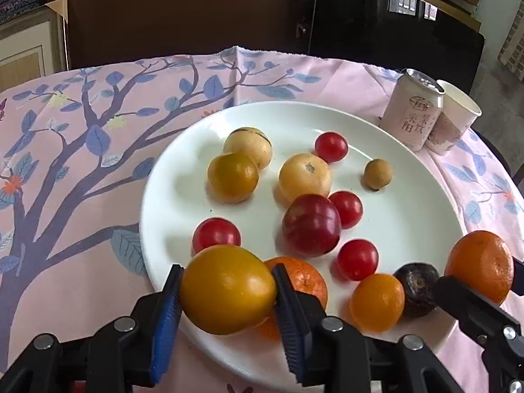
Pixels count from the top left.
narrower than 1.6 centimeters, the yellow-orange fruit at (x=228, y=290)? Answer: nope
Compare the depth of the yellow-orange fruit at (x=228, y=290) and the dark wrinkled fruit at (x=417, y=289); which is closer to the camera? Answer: the yellow-orange fruit
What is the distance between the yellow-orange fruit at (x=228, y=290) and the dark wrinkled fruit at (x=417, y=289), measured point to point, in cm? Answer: 13.6 centimeters
